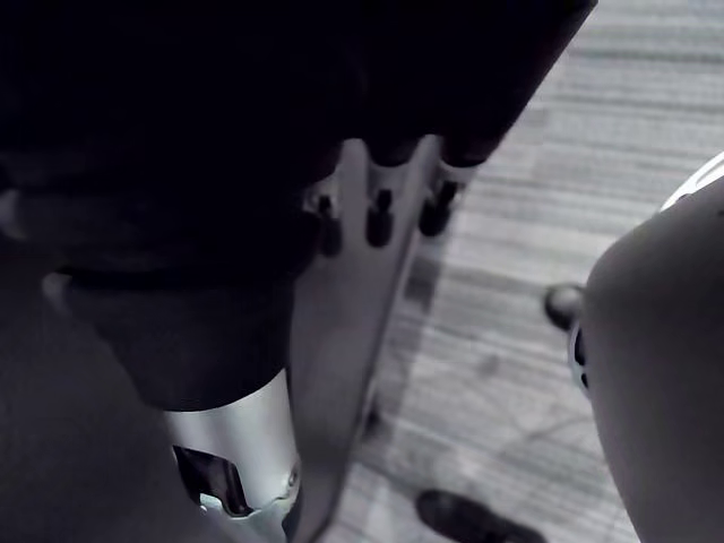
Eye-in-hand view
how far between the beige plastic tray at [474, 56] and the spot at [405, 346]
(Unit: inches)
can't see any beige plastic tray
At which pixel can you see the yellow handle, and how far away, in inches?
not in this picture
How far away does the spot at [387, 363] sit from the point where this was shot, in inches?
24.6
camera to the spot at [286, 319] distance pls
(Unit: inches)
2.9
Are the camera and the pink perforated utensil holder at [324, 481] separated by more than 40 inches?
can't see any pink perforated utensil holder
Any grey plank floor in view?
yes
